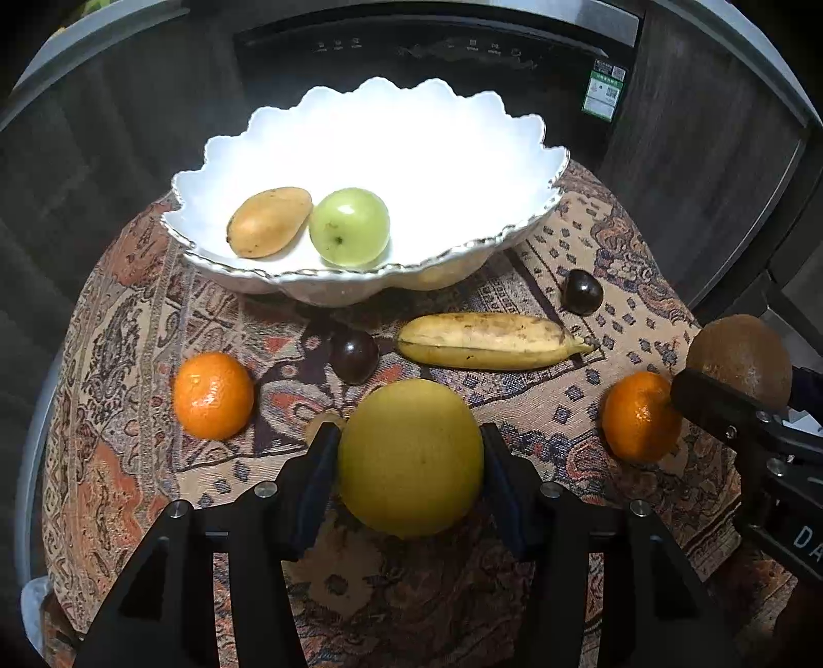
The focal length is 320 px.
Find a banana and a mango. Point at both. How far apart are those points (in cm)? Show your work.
Banana: pixel (489, 341), depth ≈ 14.7 cm
Mango: pixel (268, 221), depth ≈ 17.3 cm
Offset across the image ≈ 14.7 cm
Depth offset = 17.3 − 14.7 = 2.6 cm
Distance = √(offset across the image² + depth offset²) = √(14.7² + 2.6²) = 14.9 cm
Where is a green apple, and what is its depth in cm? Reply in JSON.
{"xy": [350, 226], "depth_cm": 16.2}
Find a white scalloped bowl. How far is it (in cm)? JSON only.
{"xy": [390, 138], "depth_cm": 25.5}
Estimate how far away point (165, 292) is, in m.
0.20
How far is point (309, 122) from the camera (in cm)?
24.2
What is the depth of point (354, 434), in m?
0.10
